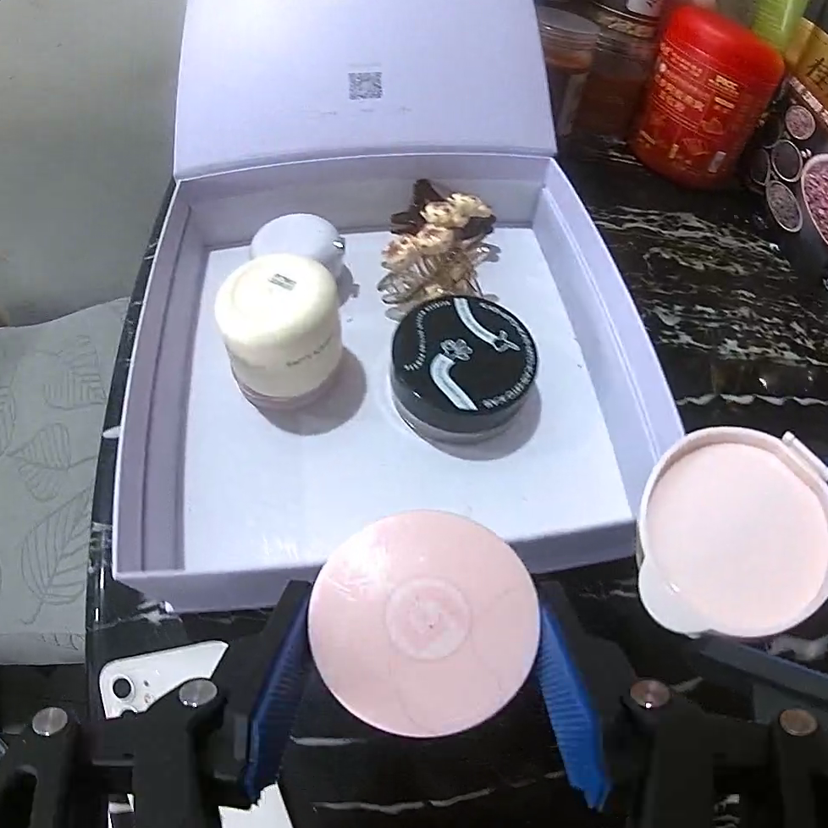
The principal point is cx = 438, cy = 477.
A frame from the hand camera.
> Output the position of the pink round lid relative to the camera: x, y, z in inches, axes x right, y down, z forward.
(0.0, 1.4, 4.1)
